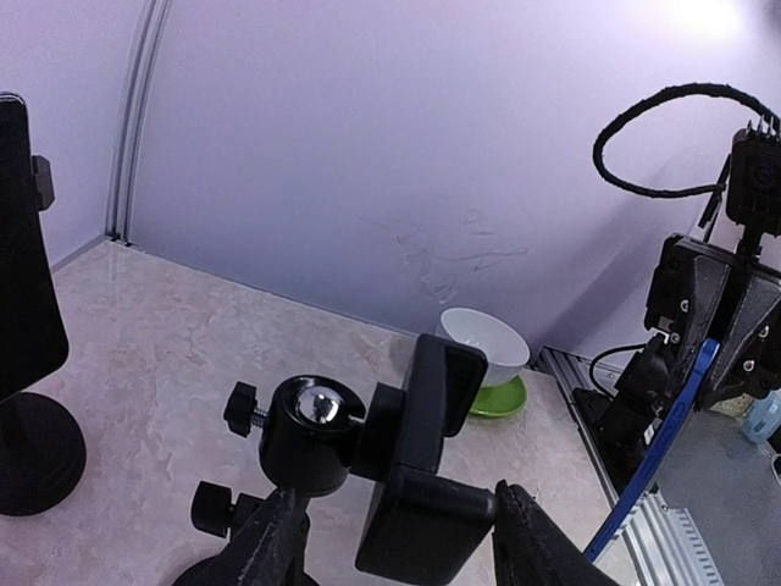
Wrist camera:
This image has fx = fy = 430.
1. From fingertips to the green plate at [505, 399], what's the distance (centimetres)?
About 43.4 centimeters
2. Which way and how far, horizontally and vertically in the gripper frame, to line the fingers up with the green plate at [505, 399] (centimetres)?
Right by 13.8 centimeters / down by 24.7 centimeters
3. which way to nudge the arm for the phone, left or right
Left
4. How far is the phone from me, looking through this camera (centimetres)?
About 16.5 centimeters
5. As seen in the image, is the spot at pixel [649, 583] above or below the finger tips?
Below
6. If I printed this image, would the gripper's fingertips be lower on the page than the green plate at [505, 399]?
Yes
